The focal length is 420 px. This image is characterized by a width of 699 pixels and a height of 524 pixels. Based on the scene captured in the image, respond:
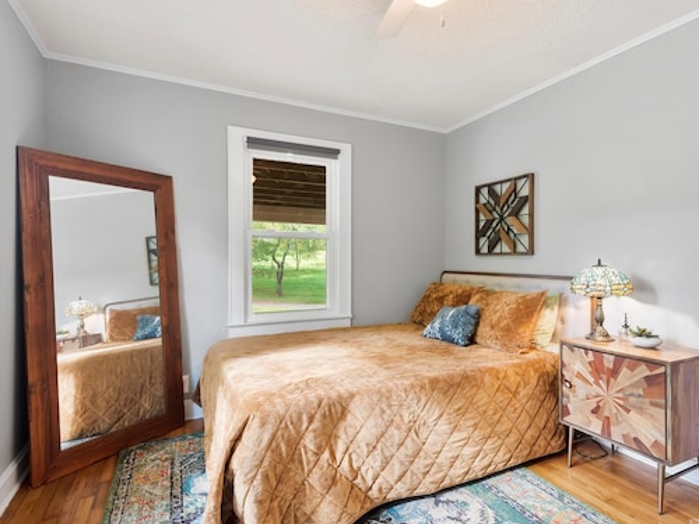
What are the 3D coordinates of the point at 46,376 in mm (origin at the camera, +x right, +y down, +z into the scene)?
(-1580, 606, 2360)

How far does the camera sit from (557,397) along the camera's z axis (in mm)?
2374

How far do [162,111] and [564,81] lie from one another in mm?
2799

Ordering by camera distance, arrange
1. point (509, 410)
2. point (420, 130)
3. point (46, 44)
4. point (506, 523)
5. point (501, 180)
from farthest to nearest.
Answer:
point (420, 130) > point (501, 180) > point (46, 44) > point (509, 410) > point (506, 523)

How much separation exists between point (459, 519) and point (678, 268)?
5.62ft

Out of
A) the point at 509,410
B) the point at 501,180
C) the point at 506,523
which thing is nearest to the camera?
the point at 506,523

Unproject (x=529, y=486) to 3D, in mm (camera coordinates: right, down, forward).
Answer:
(924, 1153, 2063)

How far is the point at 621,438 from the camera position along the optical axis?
196 centimetres

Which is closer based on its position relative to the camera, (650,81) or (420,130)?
(650,81)

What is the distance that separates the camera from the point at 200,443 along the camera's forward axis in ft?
8.95

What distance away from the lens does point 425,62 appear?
8.84 feet

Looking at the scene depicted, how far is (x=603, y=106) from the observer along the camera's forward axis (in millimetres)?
2521

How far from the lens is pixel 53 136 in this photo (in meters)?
2.87

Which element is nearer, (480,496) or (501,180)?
(480,496)

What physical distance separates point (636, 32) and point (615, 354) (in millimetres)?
1794

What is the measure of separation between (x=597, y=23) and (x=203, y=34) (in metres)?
2.19

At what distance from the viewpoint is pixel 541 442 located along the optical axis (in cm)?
231

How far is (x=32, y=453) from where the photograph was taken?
2253 millimetres

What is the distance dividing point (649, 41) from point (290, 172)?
8.52 ft

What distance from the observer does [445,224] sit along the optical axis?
4043mm

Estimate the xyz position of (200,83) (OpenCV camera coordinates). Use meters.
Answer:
(-1.06, -1.29, 3.16)

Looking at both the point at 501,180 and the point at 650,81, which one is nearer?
the point at 650,81

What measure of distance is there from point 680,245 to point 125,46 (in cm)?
340
